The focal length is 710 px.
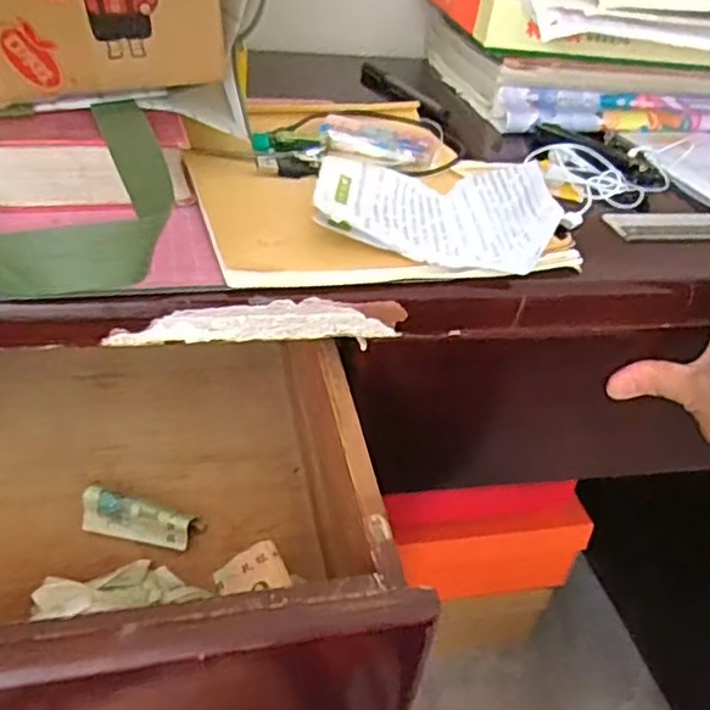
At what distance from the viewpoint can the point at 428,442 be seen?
107.5 cm

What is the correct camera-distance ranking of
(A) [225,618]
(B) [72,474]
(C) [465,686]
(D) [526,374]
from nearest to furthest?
(A) [225,618], (B) [72,474], (C) [465,686], (D) [526,374]

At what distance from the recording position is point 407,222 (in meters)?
0.393

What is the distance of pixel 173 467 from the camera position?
453mm

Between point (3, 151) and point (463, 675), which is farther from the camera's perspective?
point (463, 675)

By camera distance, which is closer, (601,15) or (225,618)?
(225,618)

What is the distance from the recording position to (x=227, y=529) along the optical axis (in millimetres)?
420

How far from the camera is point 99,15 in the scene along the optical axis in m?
0.377

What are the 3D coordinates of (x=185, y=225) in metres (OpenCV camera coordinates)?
(-0.090, -0.068, 0.392)

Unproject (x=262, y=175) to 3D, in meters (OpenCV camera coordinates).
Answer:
(-0.055, -0.107, 0.446)

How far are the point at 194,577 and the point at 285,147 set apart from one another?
0.276 meters

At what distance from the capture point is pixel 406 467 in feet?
3.551

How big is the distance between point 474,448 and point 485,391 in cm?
9.0

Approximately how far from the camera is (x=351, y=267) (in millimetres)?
356

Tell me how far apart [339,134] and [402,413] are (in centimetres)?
62.8

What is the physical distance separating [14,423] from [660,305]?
40.6 cm

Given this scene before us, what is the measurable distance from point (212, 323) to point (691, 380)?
268 mm

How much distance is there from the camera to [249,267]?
348mm

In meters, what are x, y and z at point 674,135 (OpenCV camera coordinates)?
(0.263, -0.179, 0.592)

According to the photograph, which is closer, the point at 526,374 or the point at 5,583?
the point at 5,583

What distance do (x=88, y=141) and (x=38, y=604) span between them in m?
0.239

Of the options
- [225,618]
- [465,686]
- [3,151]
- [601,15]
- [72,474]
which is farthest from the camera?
[465,686]

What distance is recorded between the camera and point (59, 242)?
0.928 ft
